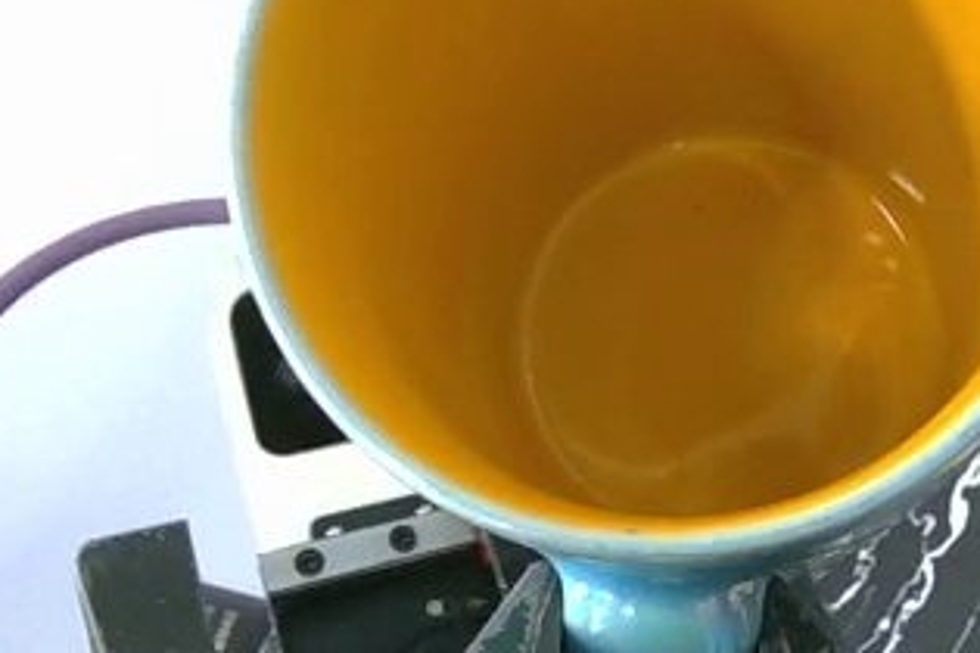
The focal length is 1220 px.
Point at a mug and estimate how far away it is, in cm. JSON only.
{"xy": [686, 110], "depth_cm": 14.5}
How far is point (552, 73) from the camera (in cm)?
13.4
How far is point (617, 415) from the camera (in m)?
0.144
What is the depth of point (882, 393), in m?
0.136
